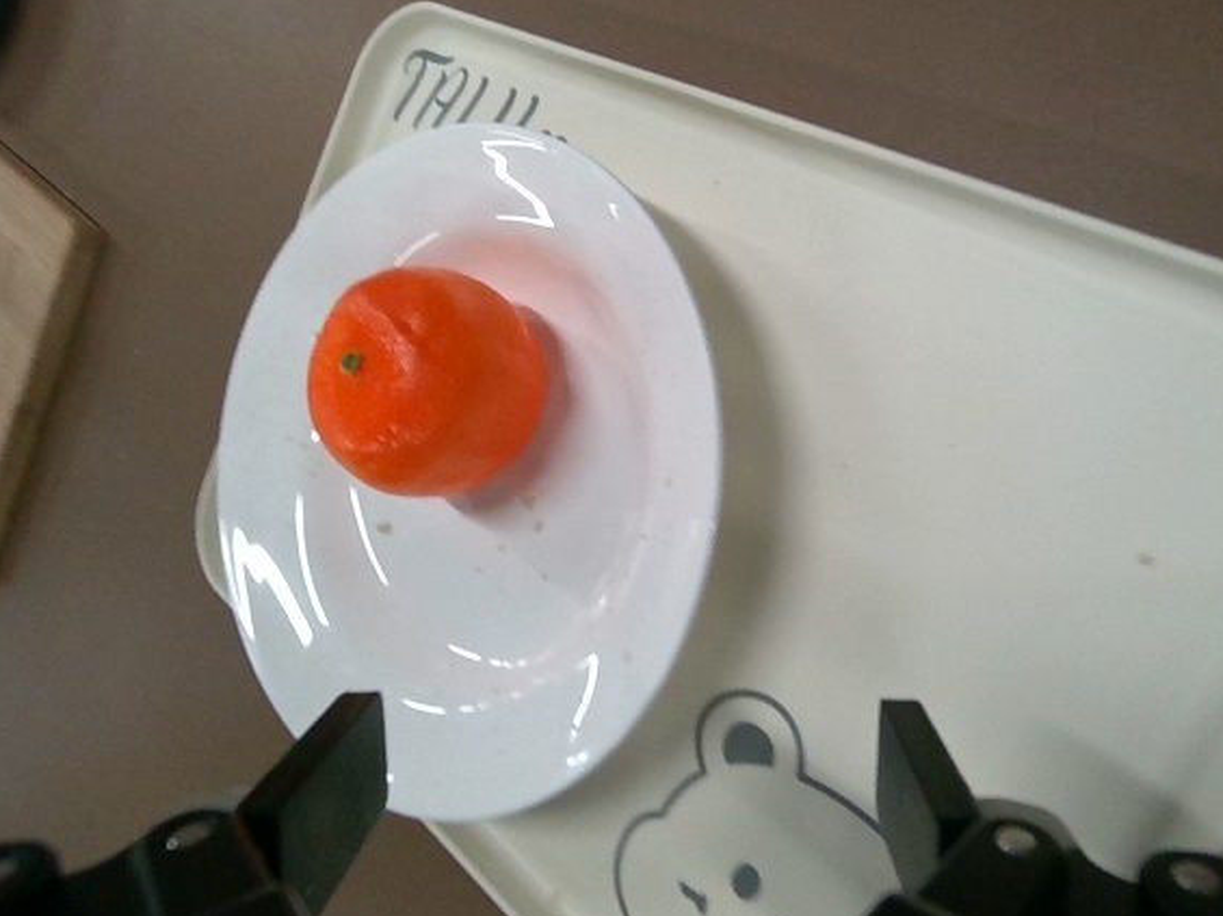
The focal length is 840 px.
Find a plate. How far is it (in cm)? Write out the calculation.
Position in the image: (602, 542)
Edges: (394, 810), (542, 135)
Apparent span = √((542 − 394)² + (810 − 135)²) = 691 px
Real span ≈ 21.7 cm
Depth = focal length × real span ÷ apparent span = 840 × 21.7 ÷ 691 = 26.4 cm
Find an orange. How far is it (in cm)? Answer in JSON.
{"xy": [427, 380], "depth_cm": 23.6}
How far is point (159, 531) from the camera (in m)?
0.41
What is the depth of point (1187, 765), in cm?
18.7
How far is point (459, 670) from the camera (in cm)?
27.6
